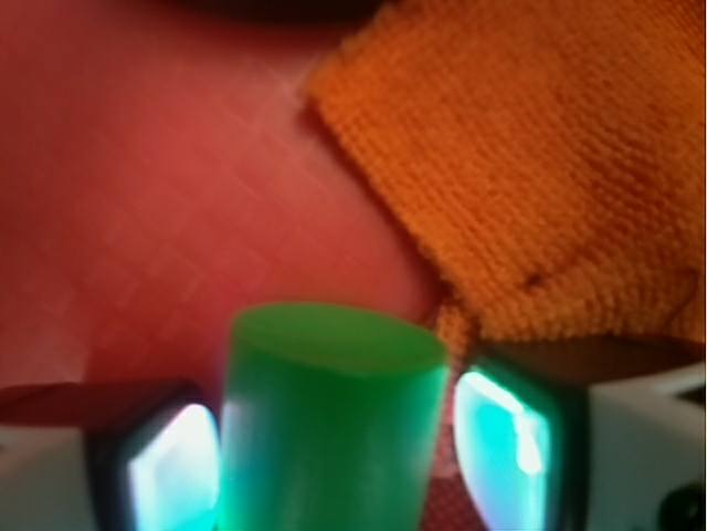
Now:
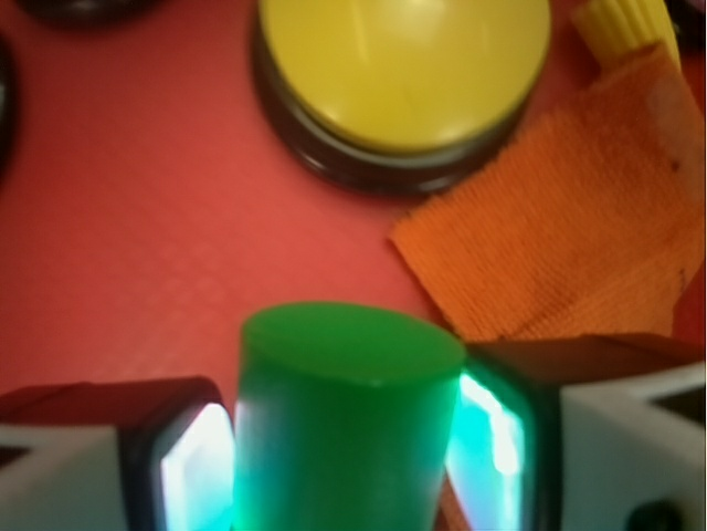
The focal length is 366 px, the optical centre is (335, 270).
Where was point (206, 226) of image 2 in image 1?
out of view
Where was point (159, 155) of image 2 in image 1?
out of view
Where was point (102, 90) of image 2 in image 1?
out of view
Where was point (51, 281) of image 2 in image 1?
out of view
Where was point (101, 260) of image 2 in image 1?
out of view
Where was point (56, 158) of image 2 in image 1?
out of view
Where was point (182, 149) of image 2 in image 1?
out of view
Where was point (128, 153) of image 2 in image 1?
out of view
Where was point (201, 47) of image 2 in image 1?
out of view
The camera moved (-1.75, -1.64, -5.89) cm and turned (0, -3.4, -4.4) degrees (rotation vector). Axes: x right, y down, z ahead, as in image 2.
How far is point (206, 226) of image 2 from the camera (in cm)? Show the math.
Match in image 1: out of view, so can't triangulate
Estimated depth ≈ 12.5 cm
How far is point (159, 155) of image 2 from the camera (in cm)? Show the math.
Match in image 1: out of view, so can't triangulate
Estimated depth ≈ 12.3 cm
